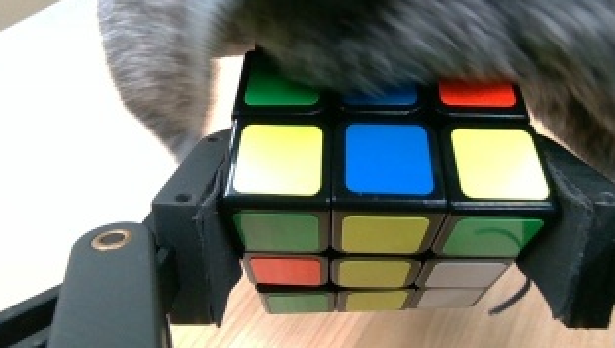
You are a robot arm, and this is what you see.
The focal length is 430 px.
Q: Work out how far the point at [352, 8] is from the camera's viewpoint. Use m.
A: 0.093 meters
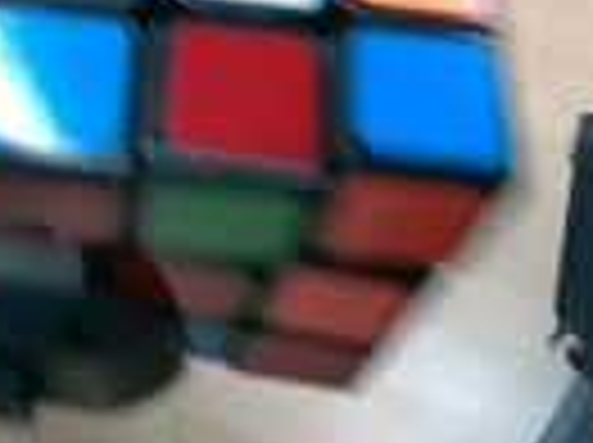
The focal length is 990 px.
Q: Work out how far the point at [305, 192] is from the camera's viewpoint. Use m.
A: 0.106 meters
